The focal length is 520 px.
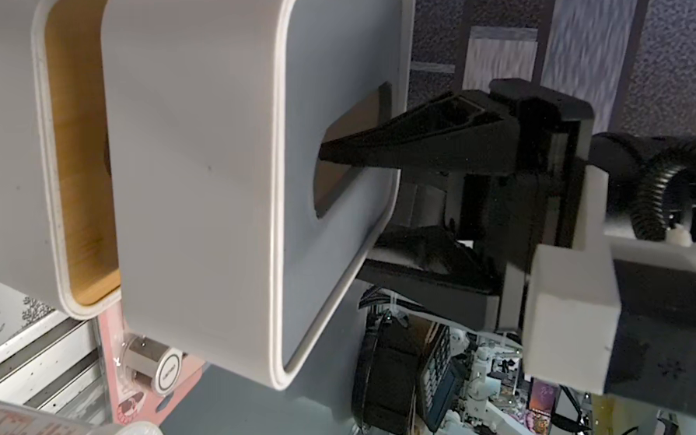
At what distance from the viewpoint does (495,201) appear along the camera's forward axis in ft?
0.83

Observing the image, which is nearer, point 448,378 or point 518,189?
point 518,189

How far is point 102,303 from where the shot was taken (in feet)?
0.66

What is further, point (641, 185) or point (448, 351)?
point (448, 351)

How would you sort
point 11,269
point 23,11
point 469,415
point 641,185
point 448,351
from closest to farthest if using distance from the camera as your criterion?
point 23,11 < point 11,269 < point 641,185 < point 448,351 < point 469,415

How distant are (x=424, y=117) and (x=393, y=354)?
0.70 m

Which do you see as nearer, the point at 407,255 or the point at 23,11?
the point at 23,11

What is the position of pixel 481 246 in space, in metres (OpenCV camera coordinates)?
(0.059, 0.011, 0.279)

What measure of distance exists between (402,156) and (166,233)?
11.5cm

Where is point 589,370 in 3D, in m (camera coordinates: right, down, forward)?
(0.067, 0.041, 0.182)

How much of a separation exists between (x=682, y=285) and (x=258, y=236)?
0.12 m

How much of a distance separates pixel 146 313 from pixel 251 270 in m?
0.05

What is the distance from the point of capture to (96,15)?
0.17 meters

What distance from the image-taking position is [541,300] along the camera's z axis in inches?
6.99

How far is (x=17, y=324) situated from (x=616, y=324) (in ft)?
0.78

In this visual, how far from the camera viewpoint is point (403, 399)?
90.2cm

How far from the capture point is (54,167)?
0.16 m

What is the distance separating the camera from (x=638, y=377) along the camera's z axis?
0.18m

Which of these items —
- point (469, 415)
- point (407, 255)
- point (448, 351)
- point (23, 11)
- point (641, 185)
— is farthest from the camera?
point (469, 415)

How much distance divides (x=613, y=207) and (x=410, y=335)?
680 mm

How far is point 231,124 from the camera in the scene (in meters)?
0.14

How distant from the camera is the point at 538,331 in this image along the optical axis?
0.595 ft

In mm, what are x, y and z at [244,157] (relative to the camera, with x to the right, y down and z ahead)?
(-29, -16, 142)
